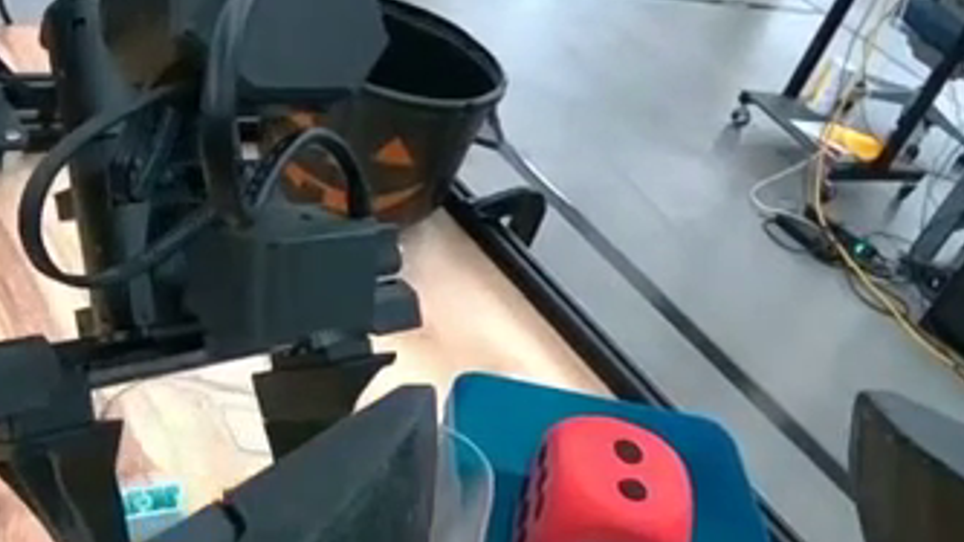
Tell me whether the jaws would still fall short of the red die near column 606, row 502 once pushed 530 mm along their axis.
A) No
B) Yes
A
